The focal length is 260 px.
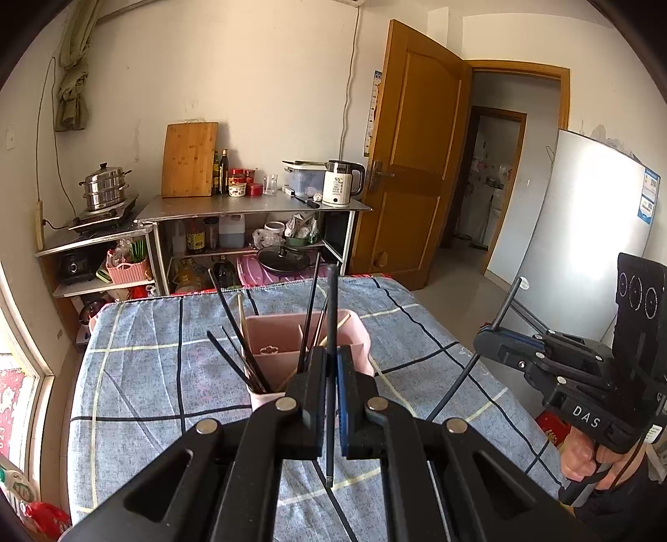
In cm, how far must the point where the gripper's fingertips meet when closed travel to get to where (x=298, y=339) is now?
20.9

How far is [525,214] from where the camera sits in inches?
80.95

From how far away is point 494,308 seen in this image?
6.796 feet

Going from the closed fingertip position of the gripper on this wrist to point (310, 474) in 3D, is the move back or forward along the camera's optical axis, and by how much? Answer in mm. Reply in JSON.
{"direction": "forward", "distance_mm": 130}

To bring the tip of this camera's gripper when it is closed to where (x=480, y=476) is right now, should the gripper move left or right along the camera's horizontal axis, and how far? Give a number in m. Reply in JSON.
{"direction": "right", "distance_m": 0.039}

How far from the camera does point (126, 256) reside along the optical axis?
3.042 feet

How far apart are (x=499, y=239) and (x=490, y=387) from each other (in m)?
2.685

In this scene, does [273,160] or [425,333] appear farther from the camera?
[273,160]

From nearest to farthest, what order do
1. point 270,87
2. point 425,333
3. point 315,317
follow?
point 315,317, point 425,333, point 270,87

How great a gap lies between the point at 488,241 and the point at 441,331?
150.02 inches

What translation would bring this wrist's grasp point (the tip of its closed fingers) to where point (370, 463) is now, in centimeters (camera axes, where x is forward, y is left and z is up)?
(15.0, -5.4, -20.1)

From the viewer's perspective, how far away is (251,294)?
56.9 centimetres

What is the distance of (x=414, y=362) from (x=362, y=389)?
407mm

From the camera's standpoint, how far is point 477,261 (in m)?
3.055

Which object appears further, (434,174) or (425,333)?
(434,174)

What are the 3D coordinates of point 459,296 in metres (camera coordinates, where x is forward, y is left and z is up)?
(2.152, -1.196, -0.086)

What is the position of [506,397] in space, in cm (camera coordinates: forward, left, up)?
(37.4, -34.2, -21.4)

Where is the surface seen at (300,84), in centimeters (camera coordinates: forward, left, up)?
(120.3, 17.9, 123.8)

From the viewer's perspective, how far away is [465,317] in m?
1.865

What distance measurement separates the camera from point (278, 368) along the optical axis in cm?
29.1

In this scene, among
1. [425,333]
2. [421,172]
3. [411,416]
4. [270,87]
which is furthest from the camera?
[421,172]

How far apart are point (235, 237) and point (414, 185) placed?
1.183 m

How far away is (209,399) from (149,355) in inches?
6.16

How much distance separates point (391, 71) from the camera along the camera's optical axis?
1.030 meters

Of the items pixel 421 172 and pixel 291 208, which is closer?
pixel 291 208

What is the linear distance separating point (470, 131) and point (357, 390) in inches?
139.70

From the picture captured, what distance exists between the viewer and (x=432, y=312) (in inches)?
73.34
